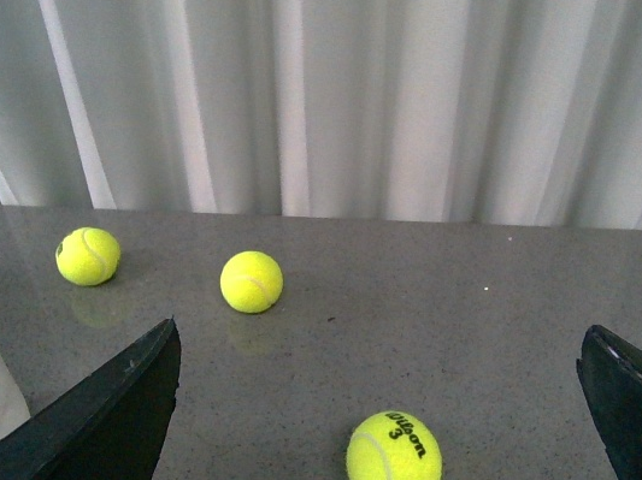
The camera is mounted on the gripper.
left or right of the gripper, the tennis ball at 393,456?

Right.

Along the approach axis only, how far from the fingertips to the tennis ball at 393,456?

12.1 cm.

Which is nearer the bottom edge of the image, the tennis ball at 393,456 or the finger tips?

The tennis ball at 393,456.

